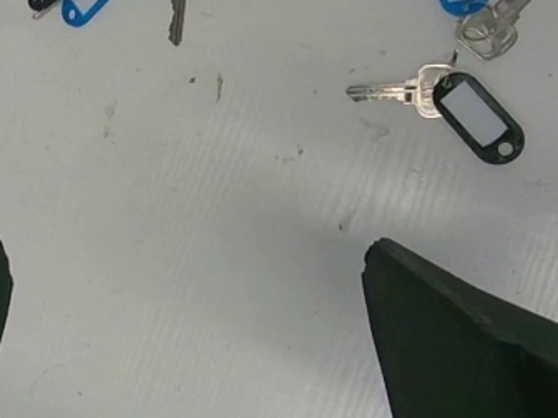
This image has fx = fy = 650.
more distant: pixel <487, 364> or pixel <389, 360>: pixel <389, 360>
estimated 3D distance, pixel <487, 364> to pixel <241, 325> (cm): 25.4
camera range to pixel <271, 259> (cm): 33.7
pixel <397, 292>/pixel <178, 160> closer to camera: pixel <397, 292>
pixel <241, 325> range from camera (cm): 34.1
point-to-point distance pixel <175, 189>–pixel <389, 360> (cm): 23.2
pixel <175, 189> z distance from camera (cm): 35.2
